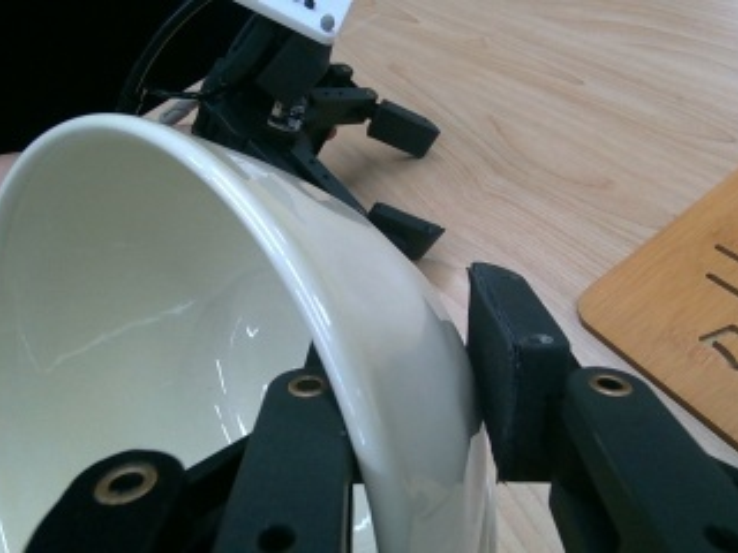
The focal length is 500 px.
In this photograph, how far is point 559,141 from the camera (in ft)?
0.948

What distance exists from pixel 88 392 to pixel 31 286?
0.133 ft

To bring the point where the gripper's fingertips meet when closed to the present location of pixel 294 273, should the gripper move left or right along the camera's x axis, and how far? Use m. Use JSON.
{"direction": "left", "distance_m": 0.023}

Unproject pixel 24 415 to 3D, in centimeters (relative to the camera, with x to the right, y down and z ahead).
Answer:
(-11.4, 4.6, 16.9)

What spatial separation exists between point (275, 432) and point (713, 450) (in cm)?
17.7

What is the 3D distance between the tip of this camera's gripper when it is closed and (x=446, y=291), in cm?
14.2

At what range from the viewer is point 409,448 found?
2.78 inches

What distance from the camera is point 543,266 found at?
9.51 inches

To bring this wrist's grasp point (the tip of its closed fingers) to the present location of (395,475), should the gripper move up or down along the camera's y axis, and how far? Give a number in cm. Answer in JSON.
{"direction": "down", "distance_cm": 1.8}

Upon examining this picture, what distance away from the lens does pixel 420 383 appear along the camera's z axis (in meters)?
0.079

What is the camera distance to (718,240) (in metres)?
0.216

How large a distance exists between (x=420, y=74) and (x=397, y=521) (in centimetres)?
36.4

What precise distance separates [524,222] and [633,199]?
2.14 inches

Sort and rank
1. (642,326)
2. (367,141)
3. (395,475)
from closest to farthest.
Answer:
1. (395,475)
2. (642,326)
3. (367,141)

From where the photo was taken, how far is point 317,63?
0.710 ft

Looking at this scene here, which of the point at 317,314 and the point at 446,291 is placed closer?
the point at 317,314

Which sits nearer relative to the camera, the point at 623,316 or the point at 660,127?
the point at 623,316

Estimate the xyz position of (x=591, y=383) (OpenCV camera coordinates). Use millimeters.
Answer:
(33, 16, 72)

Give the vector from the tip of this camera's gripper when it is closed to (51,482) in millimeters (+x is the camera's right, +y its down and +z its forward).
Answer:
(-117, 59, 55)

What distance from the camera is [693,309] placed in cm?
20.1

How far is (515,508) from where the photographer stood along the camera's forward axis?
18.2 centimetres

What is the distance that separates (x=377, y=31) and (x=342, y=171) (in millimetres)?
184

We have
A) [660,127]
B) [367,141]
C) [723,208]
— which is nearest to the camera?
[723,208]

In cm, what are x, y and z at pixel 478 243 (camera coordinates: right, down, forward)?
(5.8, -1.8, 26.3)

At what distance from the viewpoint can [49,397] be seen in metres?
0.172

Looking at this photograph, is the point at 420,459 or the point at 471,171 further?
the point at 471,171

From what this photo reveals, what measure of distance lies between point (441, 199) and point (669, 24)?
0.202 m
